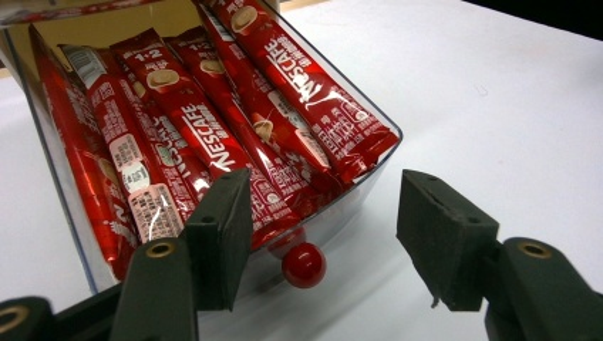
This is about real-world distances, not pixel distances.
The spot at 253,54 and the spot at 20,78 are 9.7 cm apart.
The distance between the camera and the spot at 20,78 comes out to 12.7 cm.
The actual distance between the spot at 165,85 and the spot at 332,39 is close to 23.9 cm.
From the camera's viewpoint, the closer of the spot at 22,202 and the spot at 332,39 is the spot at 22,202.
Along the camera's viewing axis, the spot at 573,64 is 28.8 cm out.
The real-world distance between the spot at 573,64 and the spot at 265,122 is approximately 32.0 cm.
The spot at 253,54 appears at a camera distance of 14.7 cm.
